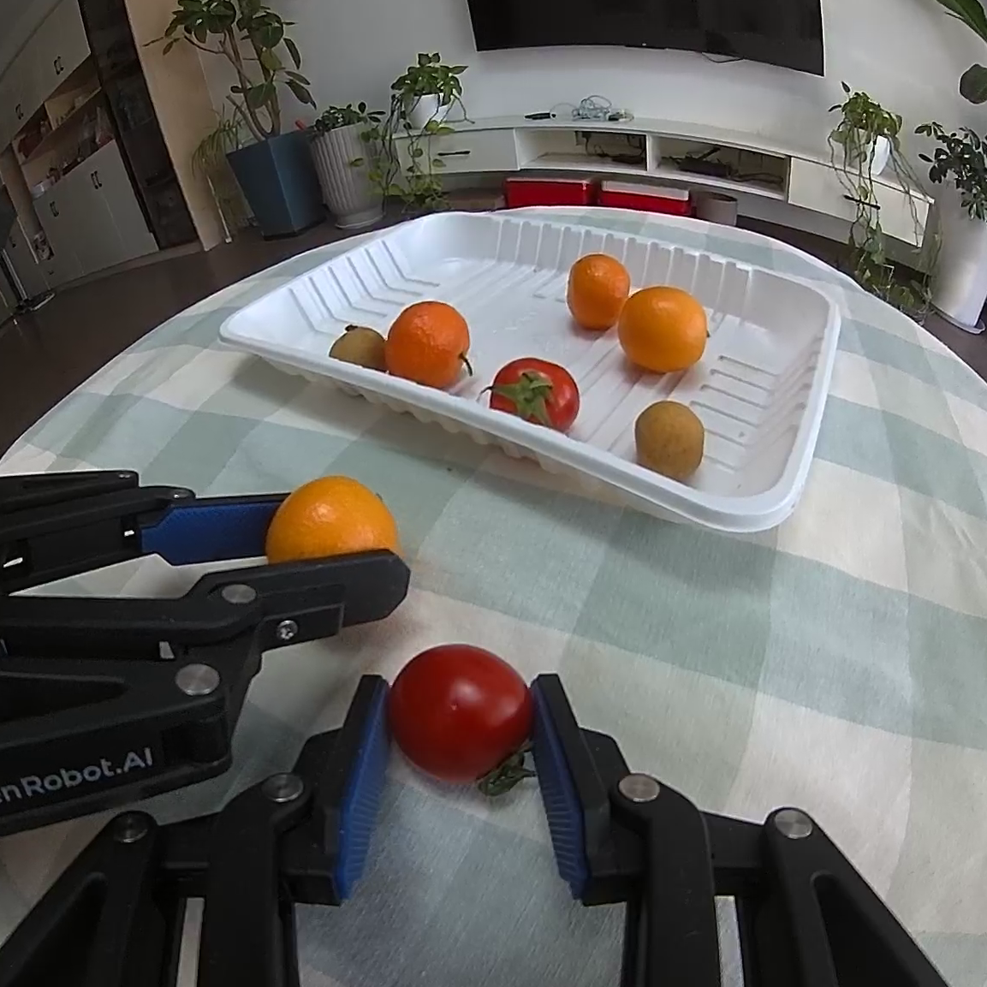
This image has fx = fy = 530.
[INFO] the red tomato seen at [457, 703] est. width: 3 cm
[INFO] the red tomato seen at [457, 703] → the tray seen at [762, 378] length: 20 cm
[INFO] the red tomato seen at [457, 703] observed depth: 10 cm
